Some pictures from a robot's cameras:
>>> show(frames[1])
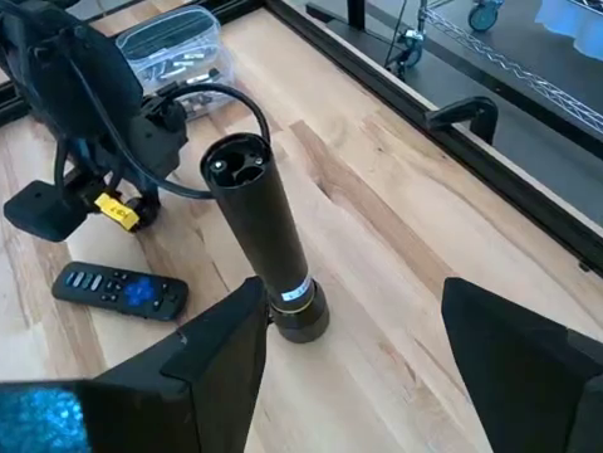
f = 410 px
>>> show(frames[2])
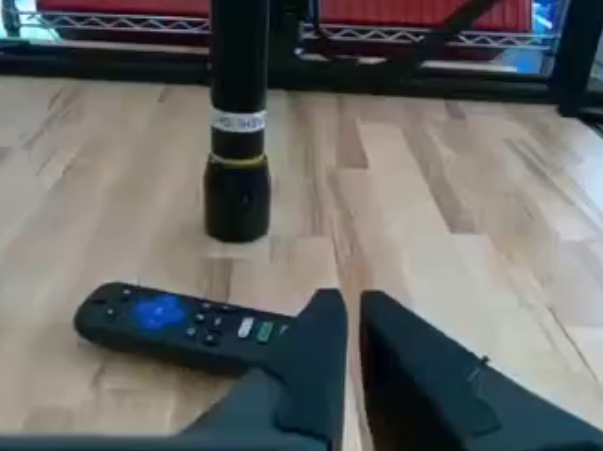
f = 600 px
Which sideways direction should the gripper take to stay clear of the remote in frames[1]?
Right
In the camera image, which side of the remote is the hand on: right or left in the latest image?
Right
